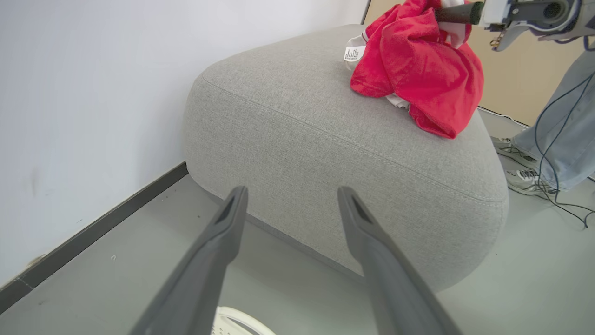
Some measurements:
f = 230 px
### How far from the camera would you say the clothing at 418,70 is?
282 millimetres

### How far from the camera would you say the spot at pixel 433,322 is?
48 millimetres

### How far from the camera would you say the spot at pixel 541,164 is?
881 millimetres

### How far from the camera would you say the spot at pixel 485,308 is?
495 millimetres

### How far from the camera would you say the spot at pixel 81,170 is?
367 millimetres

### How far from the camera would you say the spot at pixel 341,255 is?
377 millimetres

